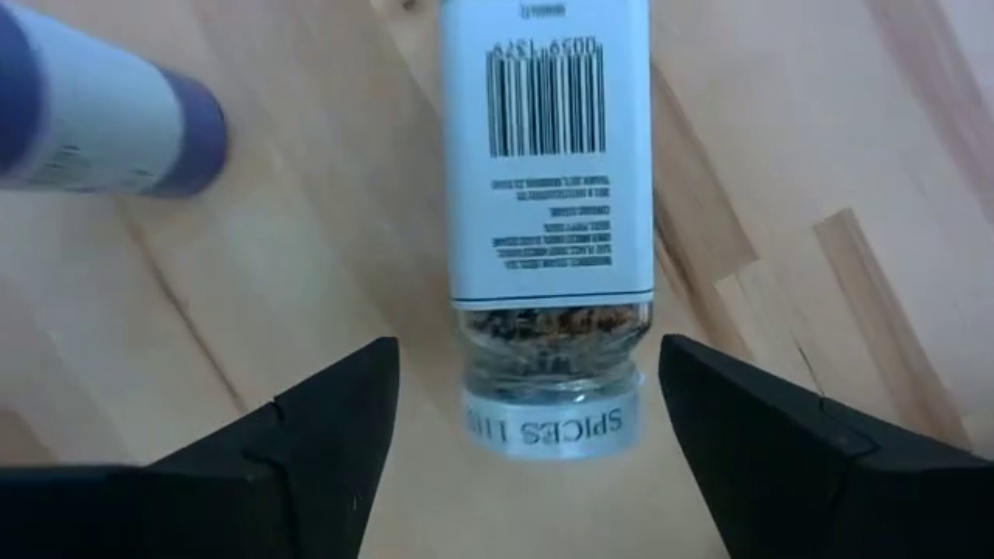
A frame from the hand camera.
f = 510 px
The spice jar at (x=547, y=202) within 8 cm of the fingers' ends?
A) Yes
B) No
-> A
How much up or down, in gripper terms, separates the jaws' aim from the purple-capped bottle at (x=93, y=124)?
A) up 5 cm
B) down 5 cm
-> A
